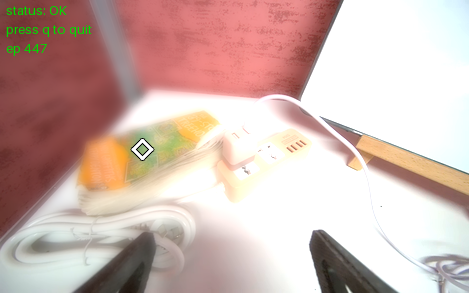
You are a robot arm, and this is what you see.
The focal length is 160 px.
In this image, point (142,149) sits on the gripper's left.
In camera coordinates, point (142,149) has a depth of 0.241 m.
